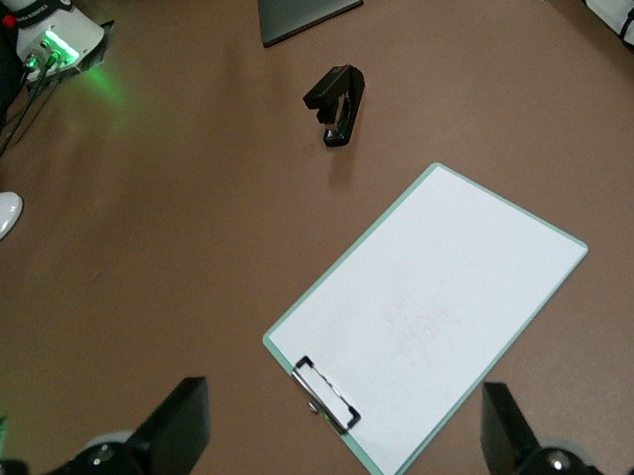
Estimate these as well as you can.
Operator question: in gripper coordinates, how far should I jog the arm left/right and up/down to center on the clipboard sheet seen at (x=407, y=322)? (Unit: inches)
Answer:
1.7 in to the right, 3.3 in down
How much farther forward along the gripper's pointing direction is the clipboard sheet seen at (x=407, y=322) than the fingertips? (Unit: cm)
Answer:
32.2 cm
